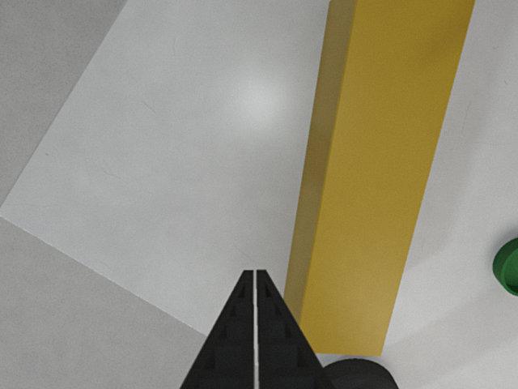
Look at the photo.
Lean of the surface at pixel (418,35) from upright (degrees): 90
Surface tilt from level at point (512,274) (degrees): 0
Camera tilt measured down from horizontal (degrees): 72
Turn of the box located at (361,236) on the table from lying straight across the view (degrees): 83
